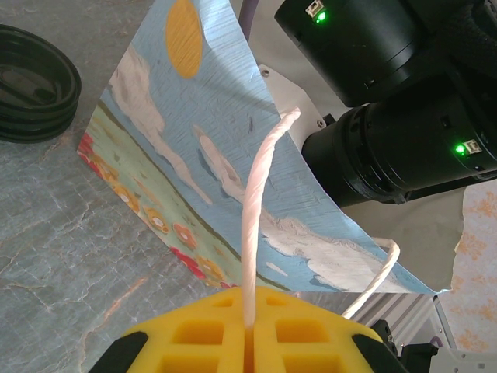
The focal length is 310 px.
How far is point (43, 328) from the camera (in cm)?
26.7
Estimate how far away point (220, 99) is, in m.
0.130
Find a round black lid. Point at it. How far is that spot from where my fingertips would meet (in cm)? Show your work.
Where the fingertips would meet: at (248, 300), depth ≈ 9.4 cm
Round black lid: at (40, 81), depth ≈ 27.3 cm
Forward = object depth - fingertip depth = 27.3 - 9.4 = 17.9 cm
Right of the fingertips ≈ -18.5 cm
Down from the fingertips ≈ -13.0 cm
Total distance = √(forward² + right² + down²) = √(17.9² + (-18.5)² + (-13.0)²) = 28.8 cm
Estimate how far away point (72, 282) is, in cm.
28.7
